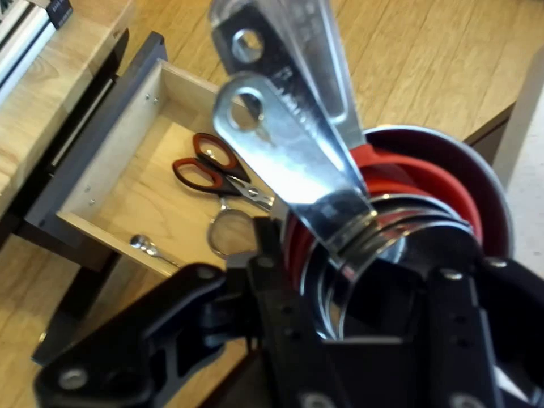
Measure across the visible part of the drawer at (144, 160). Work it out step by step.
Physical size ≈ 22.6 cm
Endpoints: (87, 123), (218, 208)
Apparent size = √((218 - 87)² + (208 - 123)²) = 156 px
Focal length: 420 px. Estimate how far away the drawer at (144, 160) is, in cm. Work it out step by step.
Distance from the camera = focal length × physical size / apparent size = 420 × 22.6 / 156 = 60.8 cm
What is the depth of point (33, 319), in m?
1.150
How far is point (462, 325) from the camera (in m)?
0.089
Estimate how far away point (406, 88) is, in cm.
135.1
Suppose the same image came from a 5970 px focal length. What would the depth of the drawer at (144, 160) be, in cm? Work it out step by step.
Distance from the camera = focal length × physical size / apparent size = 5970 × 22.6 / 156 = 864.9 cm
